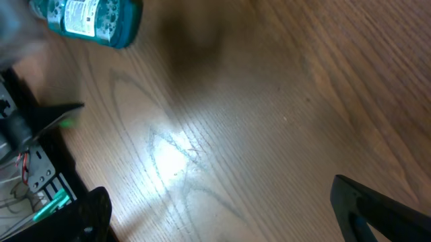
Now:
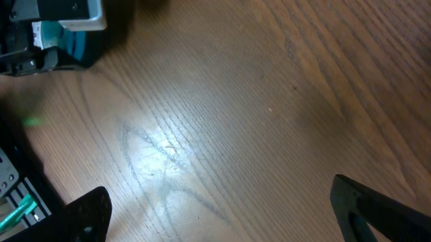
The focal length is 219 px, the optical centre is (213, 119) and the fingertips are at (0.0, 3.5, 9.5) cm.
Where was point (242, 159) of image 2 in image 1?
[258, 163]
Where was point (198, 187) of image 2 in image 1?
[217, 187]
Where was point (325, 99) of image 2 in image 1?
[335, 110]
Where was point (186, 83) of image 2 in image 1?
[209, 93]
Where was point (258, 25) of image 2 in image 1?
[276, 44]
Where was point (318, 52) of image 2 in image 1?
[329, 68]
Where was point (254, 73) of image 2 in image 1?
[272, 86]
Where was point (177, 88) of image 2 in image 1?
[201, 97]
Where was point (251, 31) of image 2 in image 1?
[269, 48]
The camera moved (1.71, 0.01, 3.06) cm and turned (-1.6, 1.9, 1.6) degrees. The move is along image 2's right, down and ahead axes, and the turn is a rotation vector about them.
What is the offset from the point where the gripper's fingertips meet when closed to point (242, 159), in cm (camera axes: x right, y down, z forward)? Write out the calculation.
Same point in image 1: (258, 163)
Lens distortion: small
Corrected for the turn = (258, 163) rotated by (1.6, -1.9, -1.6) degrees = (251, 155)
Disparity in x = 251 - 242 = 9 px, too small to triangulate
Depth by eye ~ 26.2 cm
Right of the camera = (x - centre x) * depth / focal length = (242 - 213) * 26.2 / 219 = 3.5 cm
Down from the camera = (y - centre y) * depth / focal length = (159 - 119) * 26.2 / 219 = 4.8 cm
Offset = (right, down, depth) - fingertips = (3.5, 4.8, 26.2) - (0.0, 3.5, 9.5) = (3.5, 1.3, 16.7) cm
Between the fingers? no
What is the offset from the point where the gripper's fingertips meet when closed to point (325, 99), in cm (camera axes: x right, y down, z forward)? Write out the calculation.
Same point in image 1: (335, 110)
Lens distortion: small
Corrected for the turn = (335, 110) rotated by (1.6, -1.9, -1.6) degrees = (325, 101)
Disparity in y = 101 - 99 = 2 px, too small to triangulate
Depth by eye ~ 23.5 cm
Right of the camera ~ 12.1 cm
Down from the camera ~ -2.3 cm
Offset = (right, down, depth) - fingertips = (12.1, -2.3, 23.5) - (0.0, 3.5, 9.5) = (12.1, -5.8, 14.0) cm
Between the fingers? no
